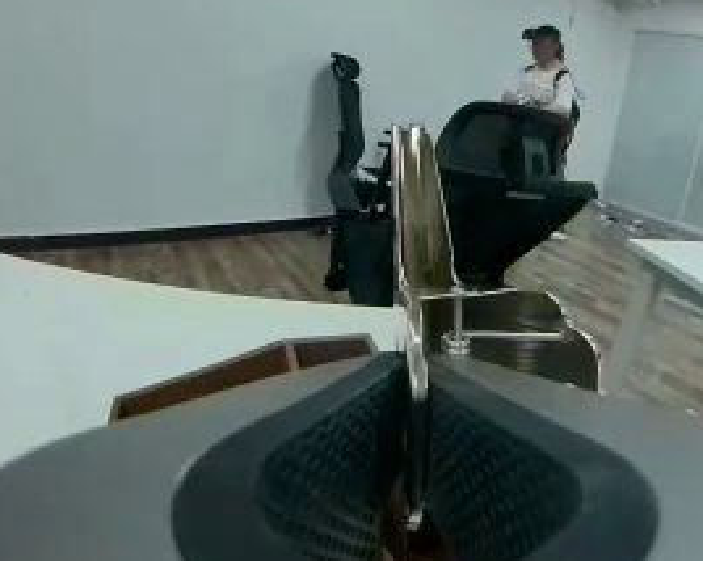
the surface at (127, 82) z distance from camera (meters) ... 7.48
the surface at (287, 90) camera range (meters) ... 9.36
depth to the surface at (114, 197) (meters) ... 8.59
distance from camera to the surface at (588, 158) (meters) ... 18.99
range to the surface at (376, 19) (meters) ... 9.48
